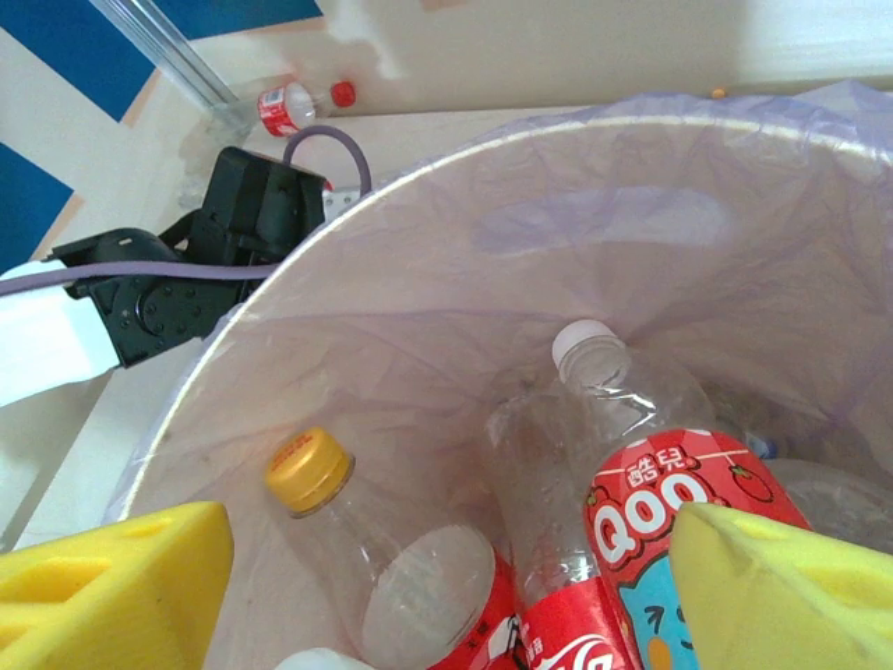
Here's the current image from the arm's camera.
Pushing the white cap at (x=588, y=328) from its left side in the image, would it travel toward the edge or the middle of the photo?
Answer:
the edge
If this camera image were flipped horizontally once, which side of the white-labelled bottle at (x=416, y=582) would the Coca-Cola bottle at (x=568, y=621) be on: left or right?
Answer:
left
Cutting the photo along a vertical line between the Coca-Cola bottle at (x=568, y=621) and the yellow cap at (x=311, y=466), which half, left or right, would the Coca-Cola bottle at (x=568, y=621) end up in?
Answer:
right
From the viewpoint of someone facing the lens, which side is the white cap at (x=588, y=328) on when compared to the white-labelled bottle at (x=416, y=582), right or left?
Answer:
left
